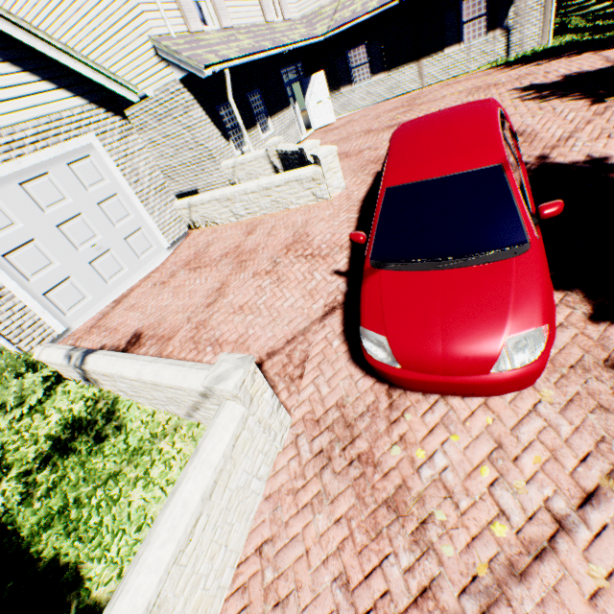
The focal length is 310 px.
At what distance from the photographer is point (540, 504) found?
8.61 feet

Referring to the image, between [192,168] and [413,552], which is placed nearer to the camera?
[413,552]

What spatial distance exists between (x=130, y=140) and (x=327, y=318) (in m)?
7.11

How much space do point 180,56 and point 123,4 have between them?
1.94 meters

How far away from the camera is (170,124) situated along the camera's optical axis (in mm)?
10008

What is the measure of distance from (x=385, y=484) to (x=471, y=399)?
130cm

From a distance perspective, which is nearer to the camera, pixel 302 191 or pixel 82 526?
pixel 82 526

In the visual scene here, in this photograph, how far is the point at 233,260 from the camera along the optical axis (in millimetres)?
6949

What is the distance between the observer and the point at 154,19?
8.34 metres

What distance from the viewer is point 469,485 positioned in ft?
9.48

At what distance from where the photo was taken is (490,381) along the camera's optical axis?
2.84 meters

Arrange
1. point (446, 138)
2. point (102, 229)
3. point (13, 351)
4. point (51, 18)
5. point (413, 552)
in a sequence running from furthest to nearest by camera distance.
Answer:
point (51, 18)
point (102, 229)
point (13, 351)
point (446, 138)
point (413, 552)

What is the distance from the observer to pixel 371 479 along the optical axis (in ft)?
10.6

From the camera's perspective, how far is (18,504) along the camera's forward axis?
4.50 meters

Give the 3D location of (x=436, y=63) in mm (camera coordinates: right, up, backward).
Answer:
(5937, 11190, -14125)

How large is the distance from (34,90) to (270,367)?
728cm

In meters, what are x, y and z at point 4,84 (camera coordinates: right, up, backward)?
(-5.64, 4.14, -5.72)

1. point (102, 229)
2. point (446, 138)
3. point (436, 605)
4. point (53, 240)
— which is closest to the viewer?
point (436, 605)

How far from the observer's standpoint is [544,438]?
2.89 metres

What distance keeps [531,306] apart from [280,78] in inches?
593

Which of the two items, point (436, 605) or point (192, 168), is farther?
point (192, 168)

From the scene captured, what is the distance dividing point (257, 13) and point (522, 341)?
1563 centimetres

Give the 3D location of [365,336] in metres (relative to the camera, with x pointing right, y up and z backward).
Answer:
(0.66, -0.33, -3.50)
